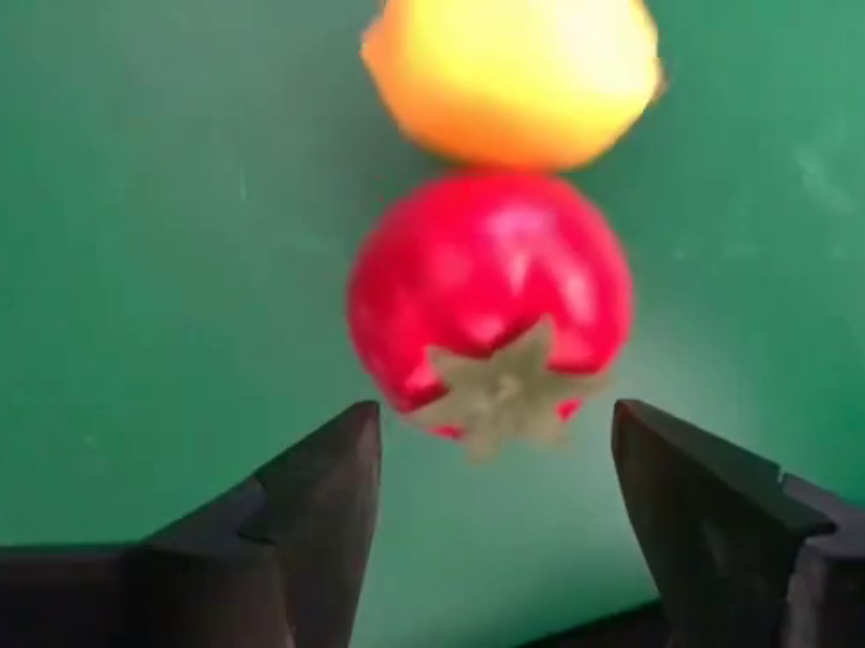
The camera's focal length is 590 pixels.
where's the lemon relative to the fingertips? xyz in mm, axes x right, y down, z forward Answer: (4, -71, 14)
